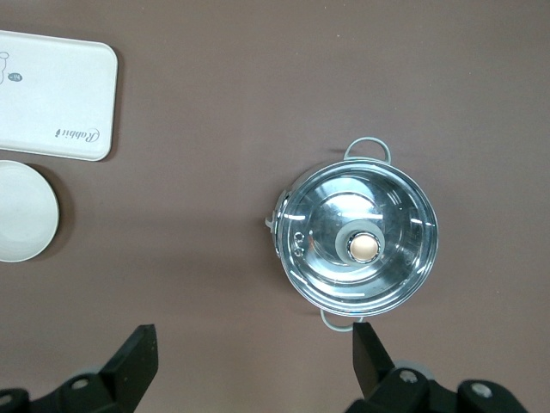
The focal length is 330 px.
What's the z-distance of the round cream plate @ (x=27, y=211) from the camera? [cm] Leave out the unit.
65.5
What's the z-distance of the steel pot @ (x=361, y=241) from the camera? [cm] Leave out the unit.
44.7
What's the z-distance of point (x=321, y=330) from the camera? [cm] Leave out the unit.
65.4
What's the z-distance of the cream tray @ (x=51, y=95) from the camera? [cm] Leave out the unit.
63.5
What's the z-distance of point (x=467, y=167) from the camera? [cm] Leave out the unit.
61.2
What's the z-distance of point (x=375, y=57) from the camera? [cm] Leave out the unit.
60.3
